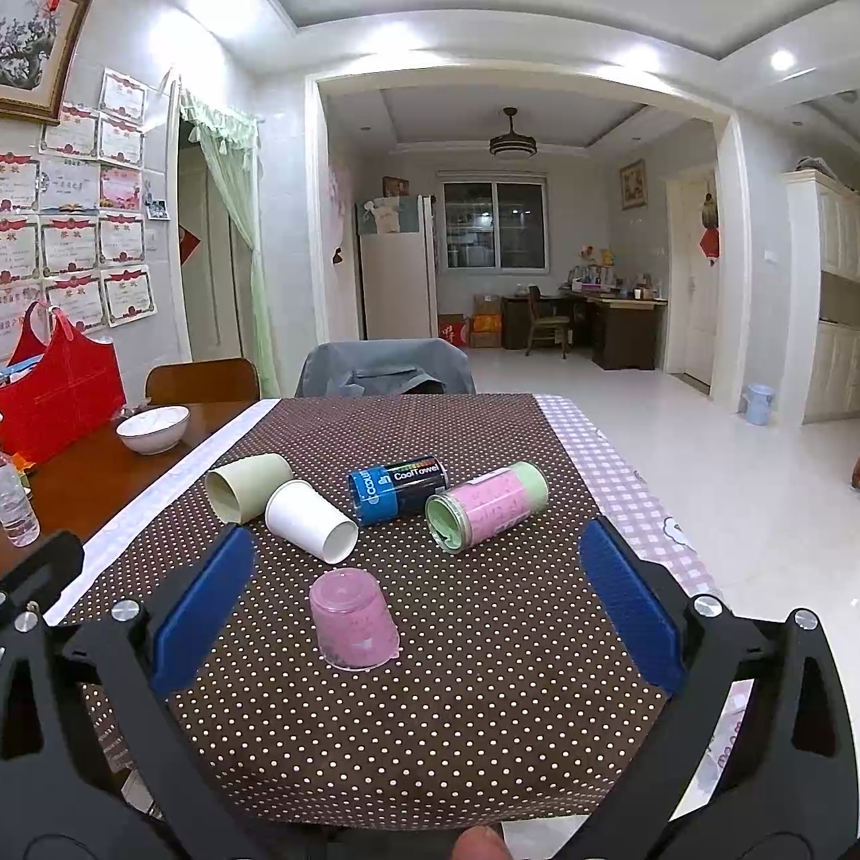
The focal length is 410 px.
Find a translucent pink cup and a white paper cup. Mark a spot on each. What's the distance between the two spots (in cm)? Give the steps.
Translucent pink cup: at (356, 631), depth ≈ 26.6 cm
White paper cup: at (298, 515), depth ≈ 40.5 cm
Gap in the image plane ≈ 9.5 cm
Depth gap = 40.5 - 26.6 = 13.9 cm
Distance = √(gap in the image plane² + depth gap²) = √(9.5² + 13.9²) = 16.8 cm
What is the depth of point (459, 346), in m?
4.91
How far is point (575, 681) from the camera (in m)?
0.24
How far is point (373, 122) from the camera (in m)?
3.24
